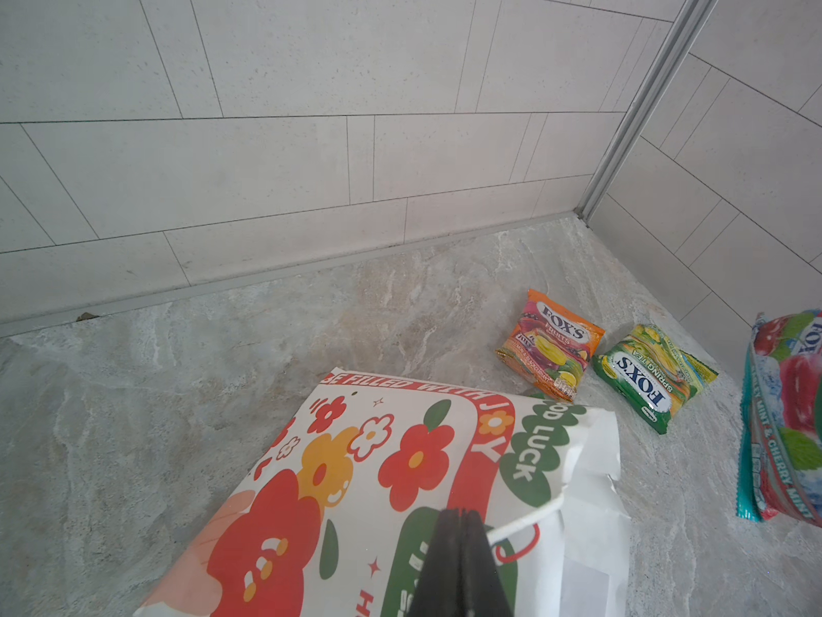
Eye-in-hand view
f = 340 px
> teleop here, will the orange pouch fit between the pads at 9 in open?
yes
> Guess how far the orange pouch is from the lens. Reply in plain English.
Looking through the camera, the orange pouch is about 20.9 in away.
